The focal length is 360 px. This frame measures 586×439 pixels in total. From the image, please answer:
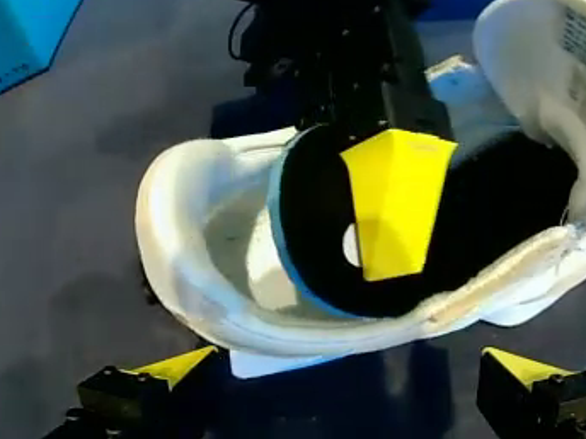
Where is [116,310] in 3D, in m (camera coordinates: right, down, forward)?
(-0.109, 0.054, 0.196)

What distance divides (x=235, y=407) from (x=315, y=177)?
141 mm

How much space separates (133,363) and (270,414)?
8.3cm

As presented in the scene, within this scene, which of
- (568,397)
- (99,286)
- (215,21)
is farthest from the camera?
(215,21)

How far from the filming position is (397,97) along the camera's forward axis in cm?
8.5

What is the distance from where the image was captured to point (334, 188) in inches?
3.77

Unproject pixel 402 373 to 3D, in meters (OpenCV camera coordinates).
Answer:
(0.056, 0.083, 0.173)

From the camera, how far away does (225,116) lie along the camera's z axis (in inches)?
9.54

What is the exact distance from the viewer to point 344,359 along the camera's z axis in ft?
0.586

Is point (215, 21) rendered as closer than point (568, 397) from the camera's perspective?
No

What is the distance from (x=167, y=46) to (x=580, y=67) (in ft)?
1.001

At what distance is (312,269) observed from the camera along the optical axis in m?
0.091

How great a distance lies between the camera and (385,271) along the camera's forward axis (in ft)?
0.301

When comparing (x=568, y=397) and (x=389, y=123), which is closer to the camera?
(x=568, y=397)

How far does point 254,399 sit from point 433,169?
0.150 metres

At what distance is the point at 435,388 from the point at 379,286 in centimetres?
11.3

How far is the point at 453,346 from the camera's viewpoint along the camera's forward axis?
17.6 cm

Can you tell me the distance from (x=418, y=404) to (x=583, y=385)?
12.7 cm

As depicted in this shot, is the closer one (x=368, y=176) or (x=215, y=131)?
(x=368, y=176)

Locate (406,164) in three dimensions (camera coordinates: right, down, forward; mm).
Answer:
(27, -14, 84)

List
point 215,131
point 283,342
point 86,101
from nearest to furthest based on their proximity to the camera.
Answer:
point 283,342
point 215,131
point 86,101

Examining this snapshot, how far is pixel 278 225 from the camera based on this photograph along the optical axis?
0.089m

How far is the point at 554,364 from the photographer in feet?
0.533
